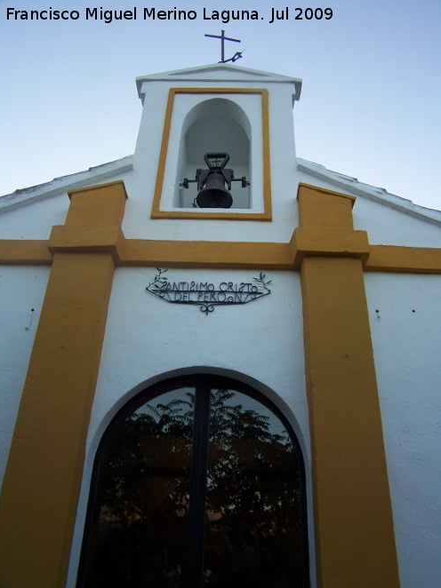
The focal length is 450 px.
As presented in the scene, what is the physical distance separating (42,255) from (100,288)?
2.88ft

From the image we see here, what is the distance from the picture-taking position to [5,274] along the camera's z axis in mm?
4437

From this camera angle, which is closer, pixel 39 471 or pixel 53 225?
pixel 39 471

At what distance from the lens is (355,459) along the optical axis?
131 inches

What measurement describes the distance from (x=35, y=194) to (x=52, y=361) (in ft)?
7.23

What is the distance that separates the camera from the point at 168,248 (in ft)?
14.6

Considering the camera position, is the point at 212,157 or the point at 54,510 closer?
the point at 54,510

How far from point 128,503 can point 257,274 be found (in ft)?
7.65

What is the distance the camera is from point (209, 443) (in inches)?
153

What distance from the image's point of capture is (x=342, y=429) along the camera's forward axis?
3.42 meters

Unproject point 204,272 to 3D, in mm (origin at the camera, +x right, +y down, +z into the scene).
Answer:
(-162, -215, 4390)

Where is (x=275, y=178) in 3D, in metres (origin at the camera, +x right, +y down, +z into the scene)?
(0.62, -1.31, 5.08)

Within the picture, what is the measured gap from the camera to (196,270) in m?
4.41

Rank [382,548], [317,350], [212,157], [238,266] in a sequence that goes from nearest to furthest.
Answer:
[382,548]
[317,350]
[238,266]
[212,157]

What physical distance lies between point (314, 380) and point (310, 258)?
1190mm

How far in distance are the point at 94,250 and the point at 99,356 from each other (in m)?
1.03

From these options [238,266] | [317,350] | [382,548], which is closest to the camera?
[382,548]

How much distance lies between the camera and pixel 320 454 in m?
3.33

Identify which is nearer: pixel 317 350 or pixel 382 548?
pixel 382 548

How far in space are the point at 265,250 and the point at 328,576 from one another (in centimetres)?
276

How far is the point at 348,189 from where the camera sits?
16.5 ft

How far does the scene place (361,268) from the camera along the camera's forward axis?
4167 millimetres

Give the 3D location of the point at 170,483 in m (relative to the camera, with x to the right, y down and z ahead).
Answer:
(-0.42, 1.59, 3.73)
